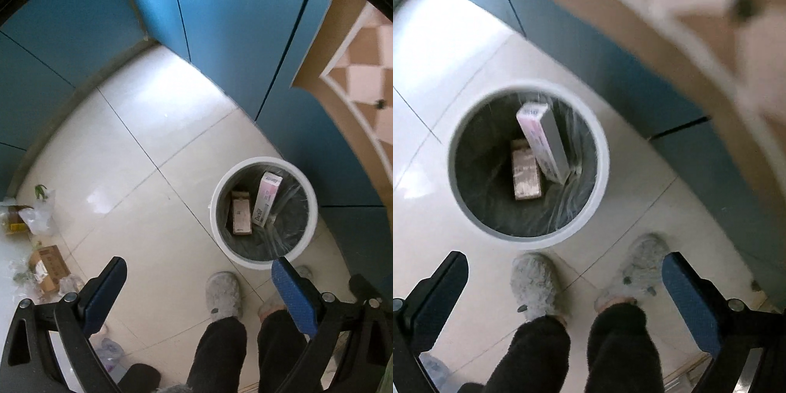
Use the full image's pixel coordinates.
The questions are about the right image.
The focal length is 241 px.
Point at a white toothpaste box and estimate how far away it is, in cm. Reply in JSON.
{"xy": [545, 142], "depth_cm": 38.7}
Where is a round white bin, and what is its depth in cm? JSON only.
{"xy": [597, 140], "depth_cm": 30.6}
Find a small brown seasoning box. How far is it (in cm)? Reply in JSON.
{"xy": [526, 175], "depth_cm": 47.8}
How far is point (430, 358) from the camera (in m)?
0.663
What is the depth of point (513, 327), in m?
0.625
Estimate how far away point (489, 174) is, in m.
0.436
